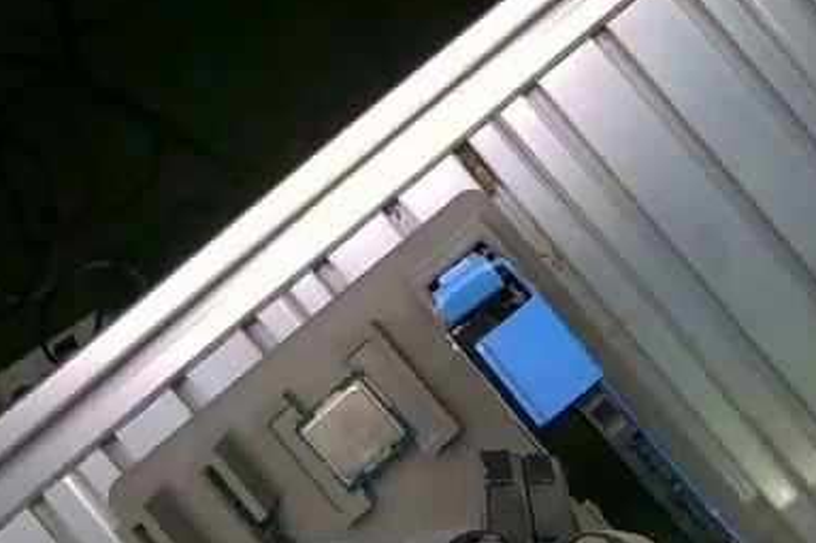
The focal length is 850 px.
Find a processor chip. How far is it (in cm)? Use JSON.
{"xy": [354, 433], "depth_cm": 34.5}
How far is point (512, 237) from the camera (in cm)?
36.7
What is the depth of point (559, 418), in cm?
21.2
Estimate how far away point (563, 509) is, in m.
0.130
